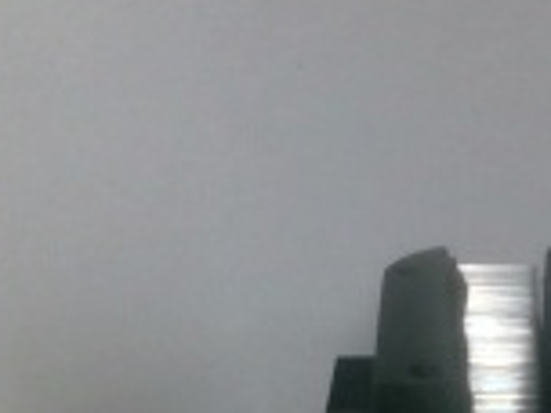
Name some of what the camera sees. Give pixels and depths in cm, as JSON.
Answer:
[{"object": "stapler", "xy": [502, 349], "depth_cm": 9.2}]

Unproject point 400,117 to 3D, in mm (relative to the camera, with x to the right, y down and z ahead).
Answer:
(22, -16, 139)

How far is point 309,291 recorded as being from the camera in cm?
12.4

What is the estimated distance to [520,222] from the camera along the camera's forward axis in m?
0.122

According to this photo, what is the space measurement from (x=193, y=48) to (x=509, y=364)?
9.5 centimetres

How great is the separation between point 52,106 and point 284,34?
0.045 meters

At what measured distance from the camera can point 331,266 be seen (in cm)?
12.5

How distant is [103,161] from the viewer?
0.148m

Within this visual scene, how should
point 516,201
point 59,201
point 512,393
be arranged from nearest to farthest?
point 512,393 → point 516,201 → point 59,201

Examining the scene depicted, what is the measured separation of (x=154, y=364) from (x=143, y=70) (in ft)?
0.202

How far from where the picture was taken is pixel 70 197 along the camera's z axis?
0.145 m

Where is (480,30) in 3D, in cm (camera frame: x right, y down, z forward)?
(3.9, -3.3, 14.6)

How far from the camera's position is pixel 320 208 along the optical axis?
13.2 centimetres

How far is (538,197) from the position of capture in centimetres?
12.3

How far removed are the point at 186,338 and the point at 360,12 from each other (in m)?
0.072

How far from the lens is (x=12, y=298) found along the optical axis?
13.6 cm

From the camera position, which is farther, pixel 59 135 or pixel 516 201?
pixel 59 135

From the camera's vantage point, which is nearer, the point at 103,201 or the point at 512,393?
the point at 512,393
